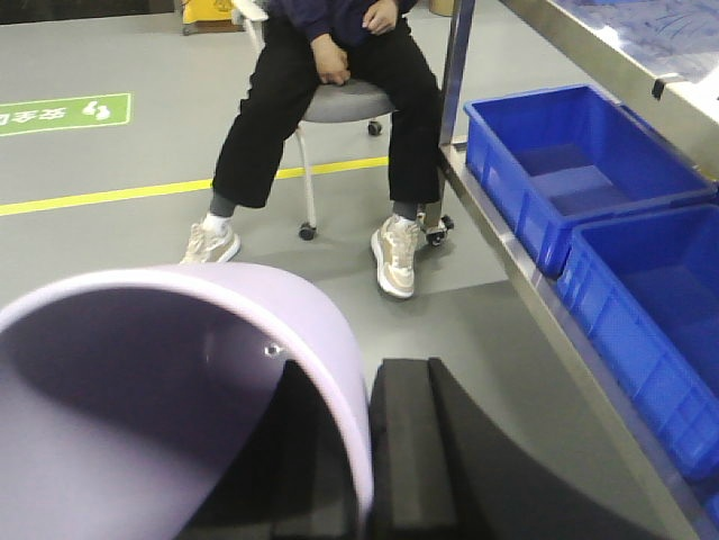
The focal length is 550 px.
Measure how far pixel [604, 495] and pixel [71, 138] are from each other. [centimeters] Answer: Around 217.1 cm
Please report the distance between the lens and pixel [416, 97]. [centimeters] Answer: Around 146.9 cm
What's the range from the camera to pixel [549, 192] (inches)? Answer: Around 52.1 in
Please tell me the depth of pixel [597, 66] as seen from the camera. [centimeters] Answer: Around 81.5 cm
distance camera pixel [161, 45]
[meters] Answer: Around 2.900 m
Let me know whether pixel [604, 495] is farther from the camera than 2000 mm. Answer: No
